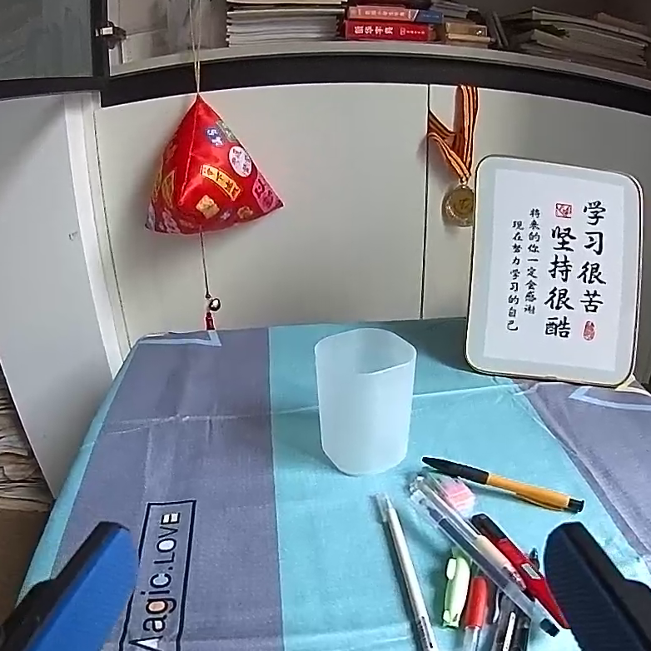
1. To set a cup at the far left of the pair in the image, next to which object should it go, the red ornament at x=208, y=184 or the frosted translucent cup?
the red ornament
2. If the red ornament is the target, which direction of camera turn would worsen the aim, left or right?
right
